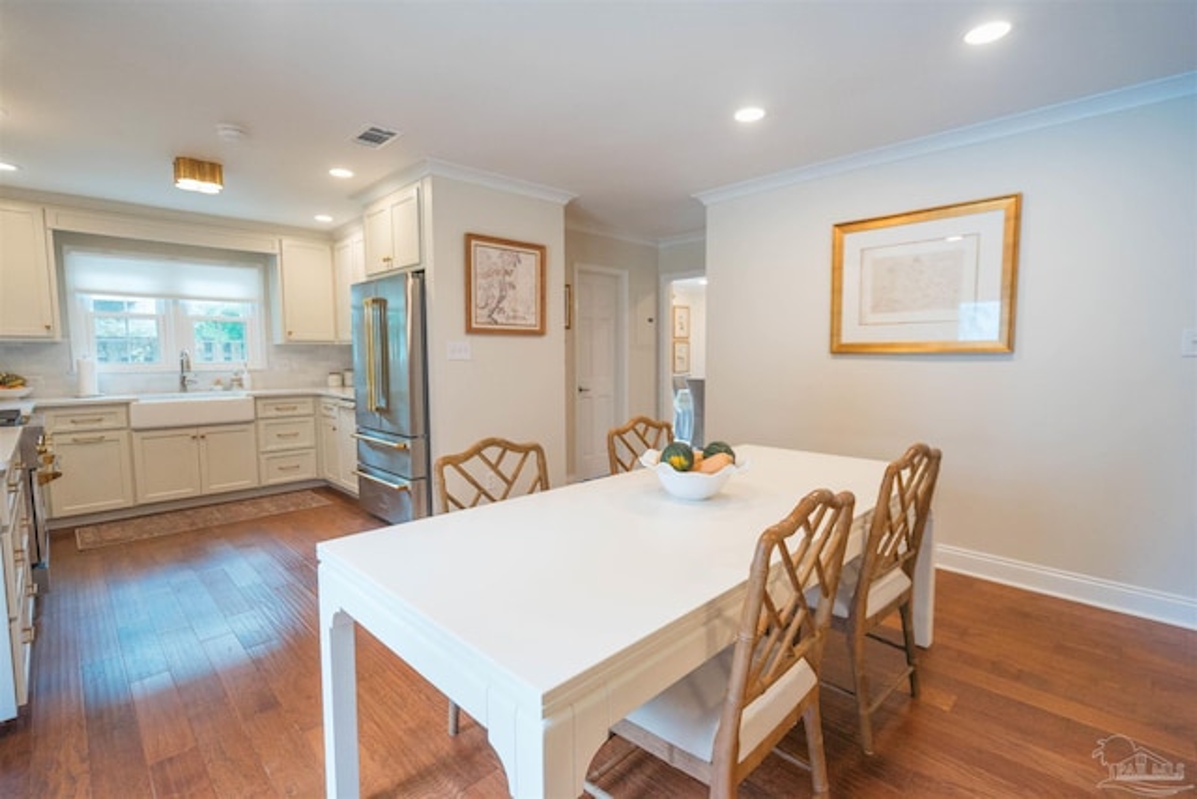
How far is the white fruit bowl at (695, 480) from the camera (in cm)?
162.4
